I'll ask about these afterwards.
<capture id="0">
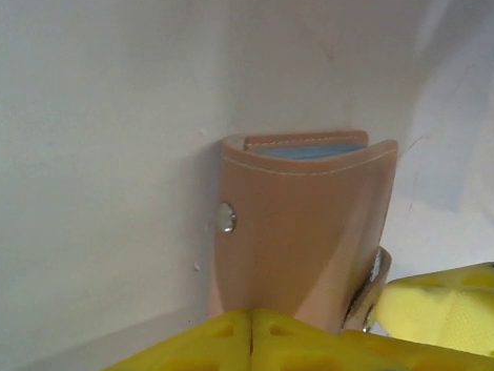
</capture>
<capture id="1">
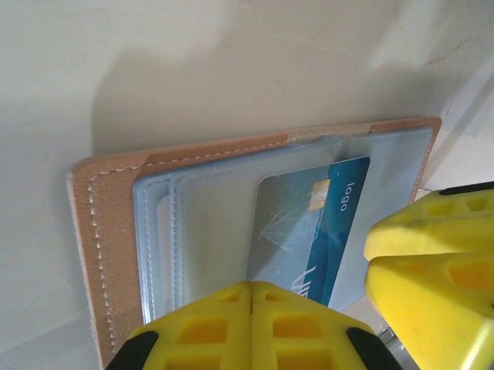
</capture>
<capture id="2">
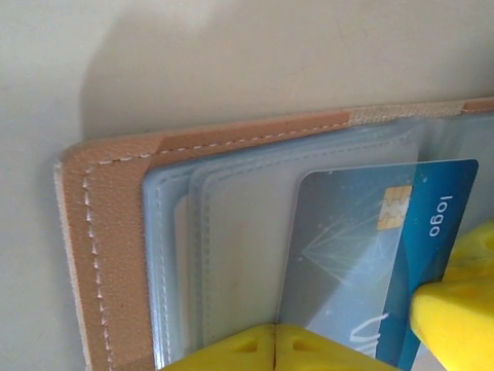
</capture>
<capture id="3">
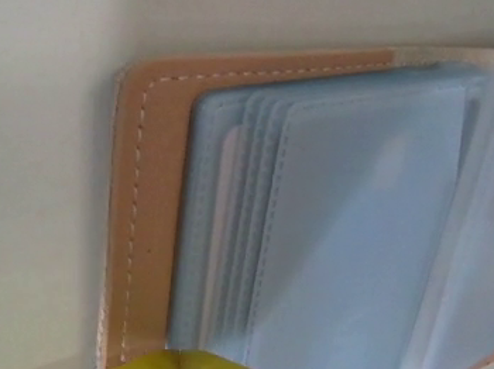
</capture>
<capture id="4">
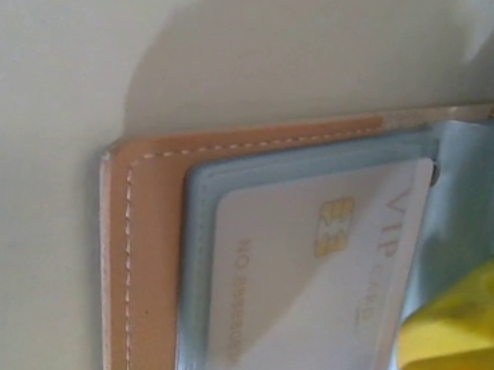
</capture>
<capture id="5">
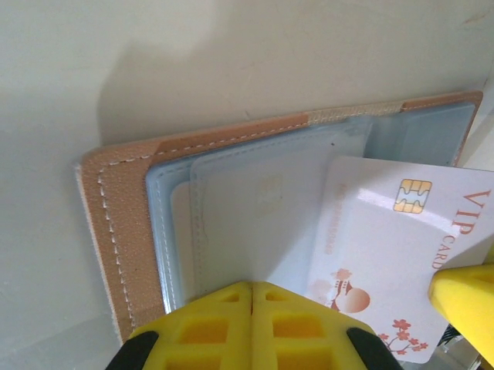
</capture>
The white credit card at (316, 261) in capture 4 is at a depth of ten centimetres.
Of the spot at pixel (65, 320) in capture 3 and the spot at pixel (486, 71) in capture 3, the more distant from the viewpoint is the spot at pixel (486, 71) in capture 3.
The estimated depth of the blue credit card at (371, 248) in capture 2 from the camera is nine centimetres.
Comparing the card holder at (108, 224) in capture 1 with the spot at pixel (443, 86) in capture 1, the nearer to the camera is the card holder at (108, 224) in capture 1.
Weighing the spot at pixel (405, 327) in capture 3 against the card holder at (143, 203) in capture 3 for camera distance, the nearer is the card holder at (143, 203) in capture 3.
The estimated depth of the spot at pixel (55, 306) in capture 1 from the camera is seven centimetres.
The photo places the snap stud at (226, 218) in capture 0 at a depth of nine centimetres.
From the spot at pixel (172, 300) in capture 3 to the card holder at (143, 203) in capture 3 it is two centimetres.
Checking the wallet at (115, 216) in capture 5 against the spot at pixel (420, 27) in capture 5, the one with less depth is the wallet at (115, 216) in capture 5.
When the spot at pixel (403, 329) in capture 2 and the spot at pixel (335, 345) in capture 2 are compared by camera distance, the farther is the spot at pixel (403, 329) in capture 2.
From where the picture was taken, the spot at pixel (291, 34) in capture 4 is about nine centimetres away.
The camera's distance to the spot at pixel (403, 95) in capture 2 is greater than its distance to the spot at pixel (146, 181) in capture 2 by three centimetres.
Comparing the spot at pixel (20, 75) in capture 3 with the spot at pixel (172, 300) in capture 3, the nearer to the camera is the spot at pixel (20, 75) in capture 3.
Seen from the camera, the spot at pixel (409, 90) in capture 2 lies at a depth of ten centimetres.
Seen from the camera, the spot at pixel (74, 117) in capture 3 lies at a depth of seven centimetres.
